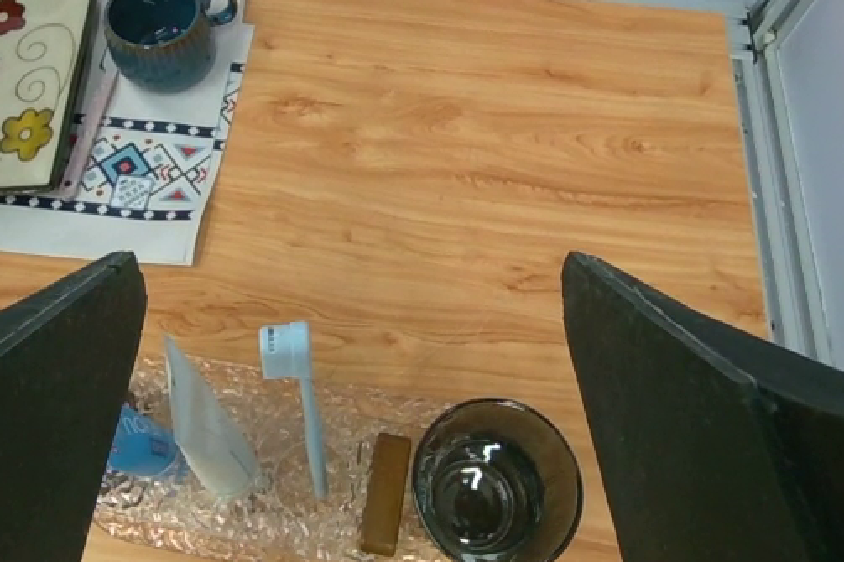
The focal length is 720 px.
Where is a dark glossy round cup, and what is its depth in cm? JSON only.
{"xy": [161, 20], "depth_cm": 58.9}
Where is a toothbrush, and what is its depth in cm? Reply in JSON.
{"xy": [286, 348], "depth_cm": 30.0}
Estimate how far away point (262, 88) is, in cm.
60.0
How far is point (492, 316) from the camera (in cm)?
50.4
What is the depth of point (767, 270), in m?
0.531
